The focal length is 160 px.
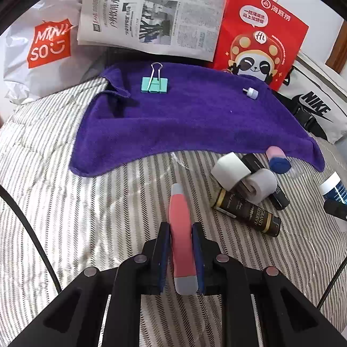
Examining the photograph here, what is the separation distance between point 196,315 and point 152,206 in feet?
0.33

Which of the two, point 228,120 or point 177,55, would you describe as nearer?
point 228,120

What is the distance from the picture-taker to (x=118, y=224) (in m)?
0.13

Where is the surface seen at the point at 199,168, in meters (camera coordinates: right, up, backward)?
(0.028, 0.005, -0.173)

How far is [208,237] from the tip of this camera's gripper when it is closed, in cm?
2.7

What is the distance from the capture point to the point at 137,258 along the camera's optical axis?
0.07m

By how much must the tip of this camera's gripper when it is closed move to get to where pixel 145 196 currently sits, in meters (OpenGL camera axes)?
(-0.030, 0.024, -0.018)

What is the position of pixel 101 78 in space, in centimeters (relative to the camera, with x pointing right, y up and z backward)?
(-15.2, 20.1, -27.9)

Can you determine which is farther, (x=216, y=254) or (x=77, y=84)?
(x=77, y=84)

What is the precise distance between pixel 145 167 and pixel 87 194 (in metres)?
0.06

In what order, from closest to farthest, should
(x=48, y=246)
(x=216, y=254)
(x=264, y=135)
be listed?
1. (x=216, y=254)
2. (x=48, y=246)
3. (x=264, y=135)

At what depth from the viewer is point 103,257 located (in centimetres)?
10.8

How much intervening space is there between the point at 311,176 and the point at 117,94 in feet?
1.04

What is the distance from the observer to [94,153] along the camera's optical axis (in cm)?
14.4

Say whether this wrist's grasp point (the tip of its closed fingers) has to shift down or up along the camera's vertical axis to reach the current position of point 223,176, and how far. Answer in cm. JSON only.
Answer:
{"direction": "up", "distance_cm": 4.1}

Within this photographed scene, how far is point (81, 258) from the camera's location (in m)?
0.10

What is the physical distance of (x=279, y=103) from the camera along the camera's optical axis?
0.27 meters

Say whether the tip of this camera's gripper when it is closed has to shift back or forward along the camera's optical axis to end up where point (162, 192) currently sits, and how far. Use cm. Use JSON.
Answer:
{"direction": "forward", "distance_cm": 2.3}

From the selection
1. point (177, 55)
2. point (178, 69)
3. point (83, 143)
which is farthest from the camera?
point (178, 69)

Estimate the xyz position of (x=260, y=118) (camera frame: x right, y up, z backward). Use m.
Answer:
(0.158, 0.104, -0.261)

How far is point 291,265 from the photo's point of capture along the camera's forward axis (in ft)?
0.39

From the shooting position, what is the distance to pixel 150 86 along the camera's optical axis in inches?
9.41

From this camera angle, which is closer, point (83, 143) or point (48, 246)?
point (48, 246)

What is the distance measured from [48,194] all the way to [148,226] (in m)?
0.11

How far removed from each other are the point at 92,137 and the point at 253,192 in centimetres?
16.2

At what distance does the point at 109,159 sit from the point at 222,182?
114 millimetres

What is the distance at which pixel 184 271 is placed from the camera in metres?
0.10
